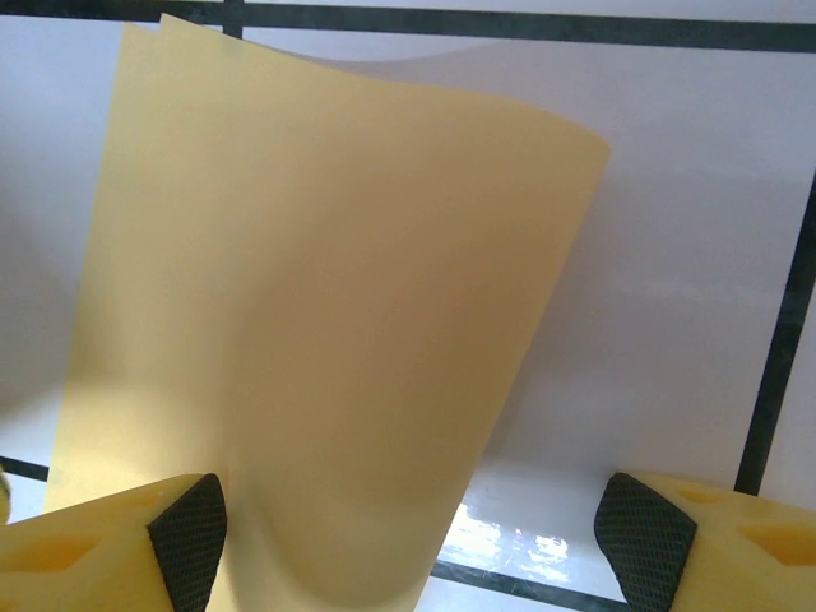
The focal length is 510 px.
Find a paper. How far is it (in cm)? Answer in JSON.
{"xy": [327, 254], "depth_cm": 9.3}
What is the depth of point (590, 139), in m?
0.08
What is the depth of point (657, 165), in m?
0.08
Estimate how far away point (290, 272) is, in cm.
9.5
